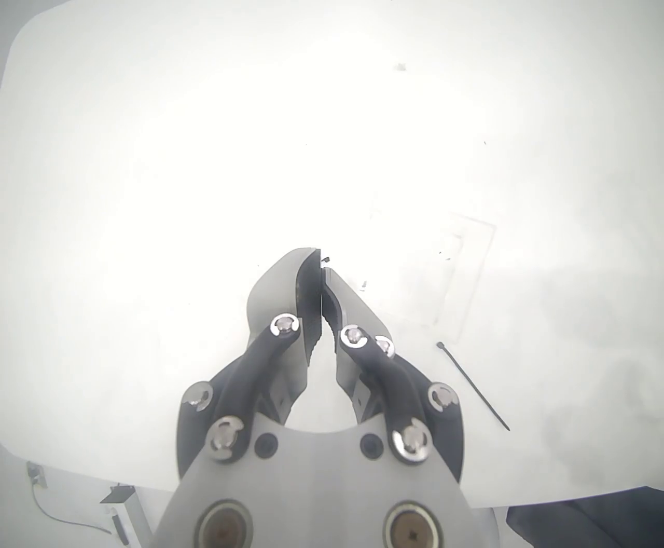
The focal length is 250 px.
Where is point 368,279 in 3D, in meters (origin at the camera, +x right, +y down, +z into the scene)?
(0.040, 0.005, 0.223)

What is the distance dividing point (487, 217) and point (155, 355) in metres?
0.34

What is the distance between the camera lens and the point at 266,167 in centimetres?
23.5

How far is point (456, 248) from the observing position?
216mm

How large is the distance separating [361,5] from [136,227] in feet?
1.04

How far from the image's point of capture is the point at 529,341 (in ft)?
0.68

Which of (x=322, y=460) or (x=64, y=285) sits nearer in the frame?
(x=322, y=460)

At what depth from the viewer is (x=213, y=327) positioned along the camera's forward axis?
23.6 cm

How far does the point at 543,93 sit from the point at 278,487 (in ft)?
1.13

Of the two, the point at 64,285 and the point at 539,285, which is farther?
the point at 64,285

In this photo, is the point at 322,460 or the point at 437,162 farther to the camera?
the point at 437,162

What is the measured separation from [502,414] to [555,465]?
0.07 m

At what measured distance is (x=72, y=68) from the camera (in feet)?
0.86

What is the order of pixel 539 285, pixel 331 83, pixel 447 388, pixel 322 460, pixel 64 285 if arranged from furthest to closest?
pixel 64 285, pixel 331 83, pixel 539 285, pixel 447 388, pixel 322 460

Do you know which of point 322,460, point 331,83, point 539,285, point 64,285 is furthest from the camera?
point 64,285

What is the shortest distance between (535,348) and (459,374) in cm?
6.9

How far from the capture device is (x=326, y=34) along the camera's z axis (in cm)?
23.2

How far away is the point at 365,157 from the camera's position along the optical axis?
8.90 inches

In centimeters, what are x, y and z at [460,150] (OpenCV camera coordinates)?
(12.4, -11.1, 21.8)

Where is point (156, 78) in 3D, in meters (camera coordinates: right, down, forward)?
(-0.178, -0.209, 0.249)

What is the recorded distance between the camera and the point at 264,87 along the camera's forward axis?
0.778 ft

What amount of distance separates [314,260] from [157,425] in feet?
0.83

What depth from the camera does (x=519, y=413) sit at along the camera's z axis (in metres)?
0.21
